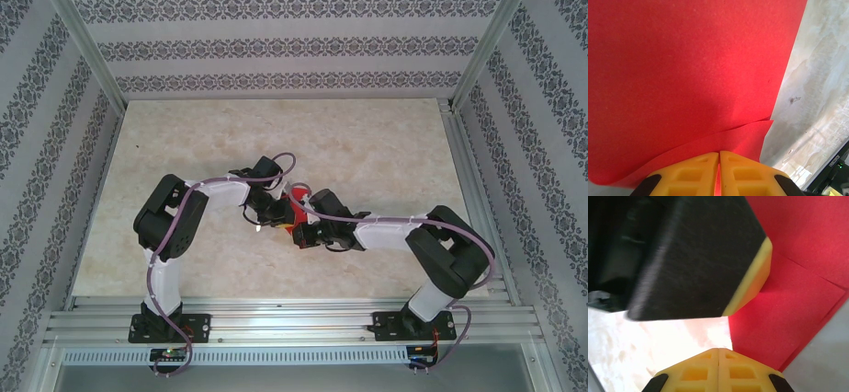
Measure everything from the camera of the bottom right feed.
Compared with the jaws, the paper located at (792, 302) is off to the right.
